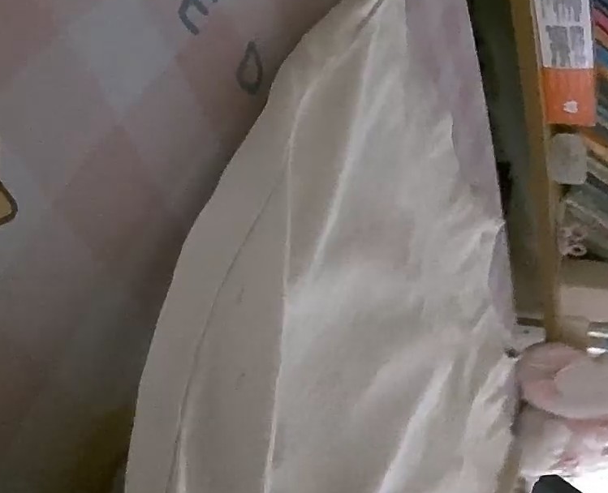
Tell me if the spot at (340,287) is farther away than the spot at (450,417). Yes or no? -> no
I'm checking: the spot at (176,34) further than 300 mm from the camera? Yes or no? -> no
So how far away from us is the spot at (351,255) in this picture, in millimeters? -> 232
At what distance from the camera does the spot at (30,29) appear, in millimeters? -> 113
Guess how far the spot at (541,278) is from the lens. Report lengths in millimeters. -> 575
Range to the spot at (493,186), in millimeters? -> 450
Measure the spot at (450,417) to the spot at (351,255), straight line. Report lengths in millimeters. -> 186
